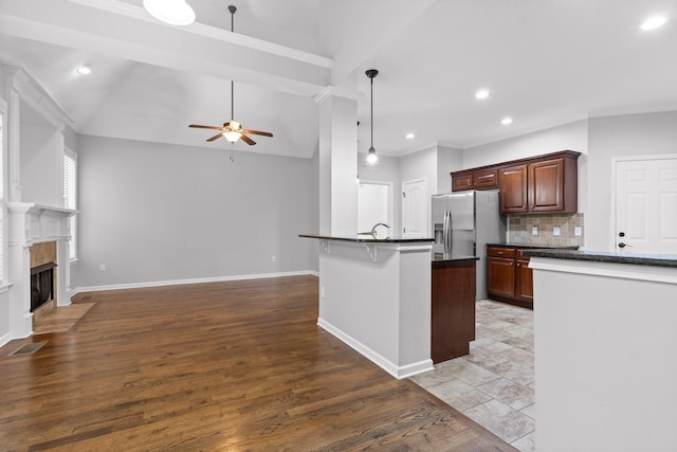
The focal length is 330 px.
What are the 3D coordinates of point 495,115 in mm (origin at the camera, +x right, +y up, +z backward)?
(2344, 1641, -4883)

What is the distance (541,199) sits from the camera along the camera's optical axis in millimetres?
4859

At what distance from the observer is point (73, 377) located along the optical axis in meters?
2.59

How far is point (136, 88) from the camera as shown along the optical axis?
212 inches

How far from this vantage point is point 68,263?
497 centimetres

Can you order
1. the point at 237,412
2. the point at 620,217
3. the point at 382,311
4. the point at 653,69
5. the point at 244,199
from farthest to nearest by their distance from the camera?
1. the point at 244,199
2. the point at 620,217
3. the point at 653,69
4. the point at 382,311
5. the point at 237,412

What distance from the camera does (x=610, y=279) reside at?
4.42 feet

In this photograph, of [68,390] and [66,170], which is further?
[66,170]

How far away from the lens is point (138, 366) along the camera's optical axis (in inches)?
109

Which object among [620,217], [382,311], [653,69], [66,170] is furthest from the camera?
[66,170]

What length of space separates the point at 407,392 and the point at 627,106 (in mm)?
4700

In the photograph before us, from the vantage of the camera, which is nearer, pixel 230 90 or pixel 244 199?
pixel 230 90

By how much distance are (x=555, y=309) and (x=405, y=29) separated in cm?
252

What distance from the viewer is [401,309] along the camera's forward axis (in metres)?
2.63

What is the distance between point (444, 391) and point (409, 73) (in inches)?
124

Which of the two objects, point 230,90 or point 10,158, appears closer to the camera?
point 10,158

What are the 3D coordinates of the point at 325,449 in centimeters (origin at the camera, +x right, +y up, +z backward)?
(-7, -120, -176)

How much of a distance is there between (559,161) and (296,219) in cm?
510

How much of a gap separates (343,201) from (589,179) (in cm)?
362

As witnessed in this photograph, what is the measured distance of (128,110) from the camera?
5621 mm

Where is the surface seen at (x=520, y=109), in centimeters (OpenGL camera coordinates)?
(255, 163, -458)

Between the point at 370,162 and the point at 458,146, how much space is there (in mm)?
3386

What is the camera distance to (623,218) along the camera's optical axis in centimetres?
442
